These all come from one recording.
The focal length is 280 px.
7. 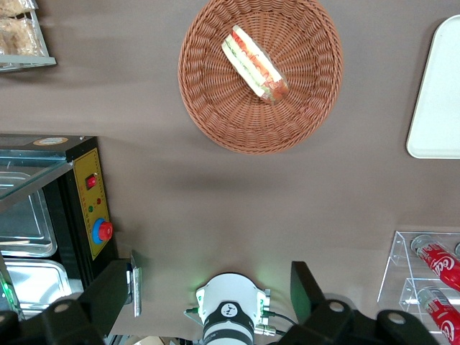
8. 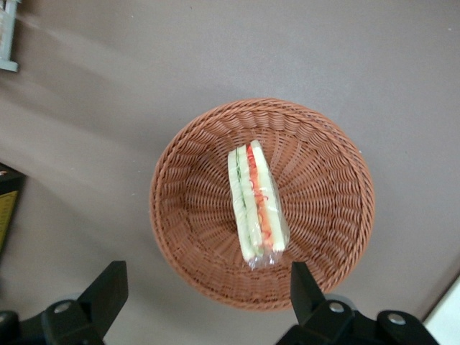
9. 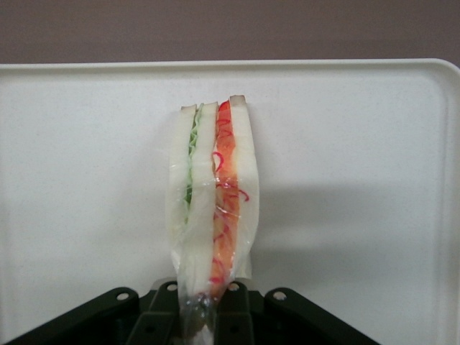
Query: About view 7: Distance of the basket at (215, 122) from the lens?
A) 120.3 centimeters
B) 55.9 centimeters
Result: B) 55.9 centimeters
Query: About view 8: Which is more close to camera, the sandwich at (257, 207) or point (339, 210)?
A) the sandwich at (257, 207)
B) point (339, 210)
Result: A) the sandwich at (257, 207)
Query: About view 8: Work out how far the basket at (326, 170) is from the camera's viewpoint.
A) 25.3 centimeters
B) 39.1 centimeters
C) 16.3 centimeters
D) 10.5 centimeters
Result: B) 39.1 centimeters
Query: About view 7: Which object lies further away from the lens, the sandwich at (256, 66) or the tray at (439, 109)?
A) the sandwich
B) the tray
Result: B) the tray
